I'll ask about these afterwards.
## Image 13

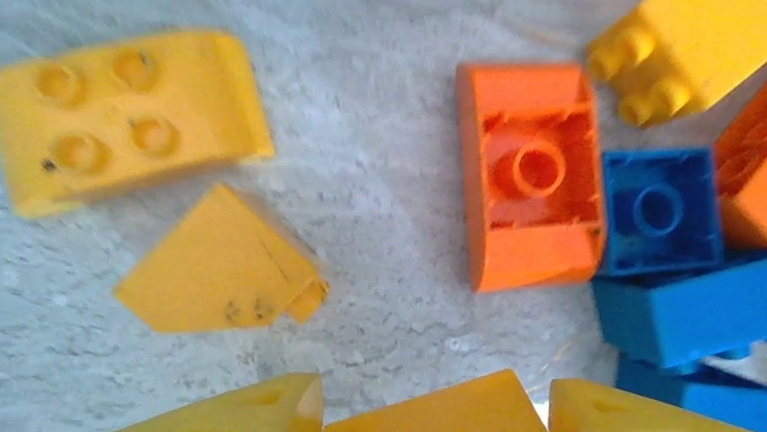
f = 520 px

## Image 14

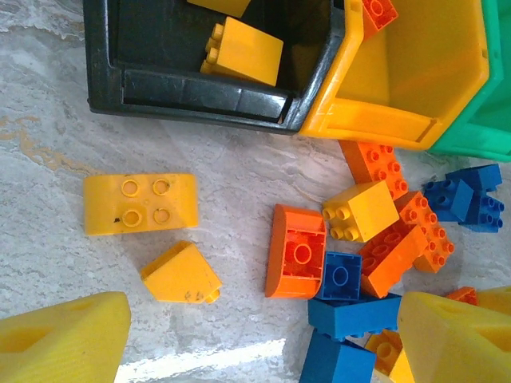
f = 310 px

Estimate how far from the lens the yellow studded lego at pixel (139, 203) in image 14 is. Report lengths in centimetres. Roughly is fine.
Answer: around 17 centimetres
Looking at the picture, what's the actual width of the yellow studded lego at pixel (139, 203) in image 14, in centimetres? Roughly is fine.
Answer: around 3 centimetres
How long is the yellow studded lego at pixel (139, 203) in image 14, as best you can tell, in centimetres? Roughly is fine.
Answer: around 6 centimetres
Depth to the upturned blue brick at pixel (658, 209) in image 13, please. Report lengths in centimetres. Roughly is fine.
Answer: around 14 centimetres
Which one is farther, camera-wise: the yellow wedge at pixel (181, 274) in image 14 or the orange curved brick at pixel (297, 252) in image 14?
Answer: the orange curved brick
